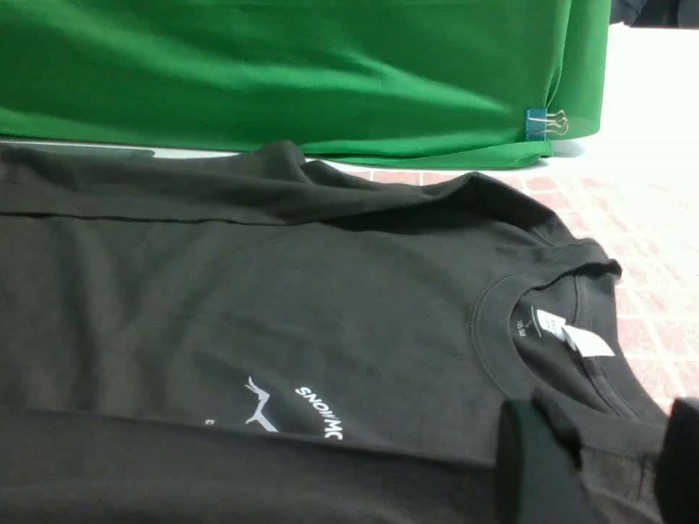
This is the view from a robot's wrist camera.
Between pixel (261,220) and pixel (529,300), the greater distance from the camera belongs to pixel (261,220).
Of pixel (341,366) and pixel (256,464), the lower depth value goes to pixel (256,464).
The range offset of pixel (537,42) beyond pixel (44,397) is 253 mm.
